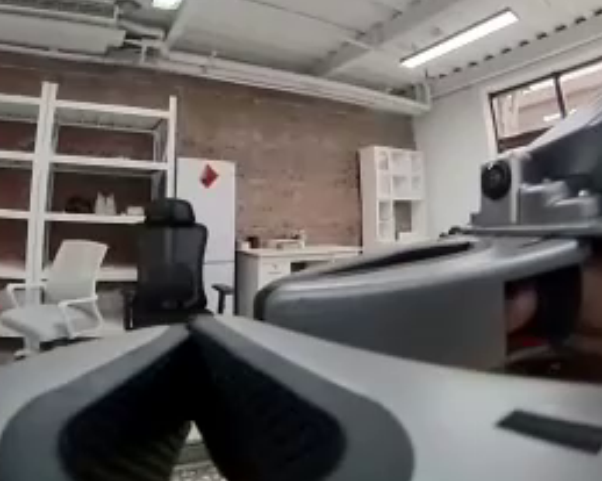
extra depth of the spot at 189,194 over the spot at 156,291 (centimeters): 52
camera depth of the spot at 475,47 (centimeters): 371
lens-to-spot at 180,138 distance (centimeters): 302
